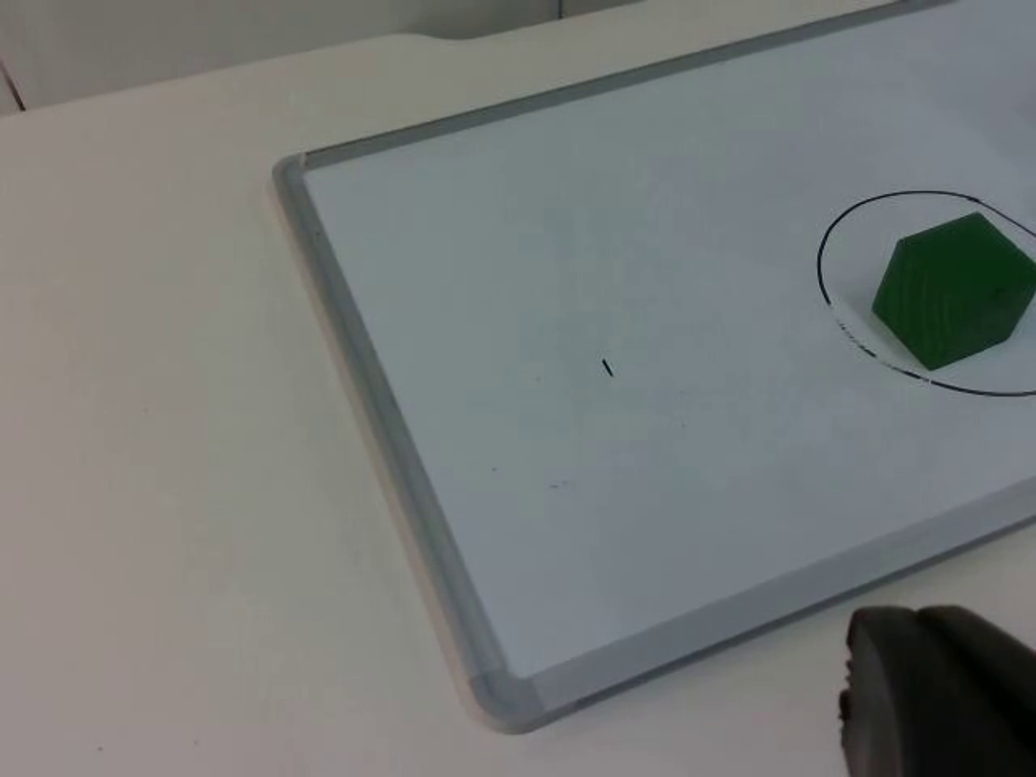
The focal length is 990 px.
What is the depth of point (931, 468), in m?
0.46
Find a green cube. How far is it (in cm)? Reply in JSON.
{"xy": [959, 284], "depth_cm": 47.1}
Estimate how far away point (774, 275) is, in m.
0.55
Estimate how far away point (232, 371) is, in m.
0.51
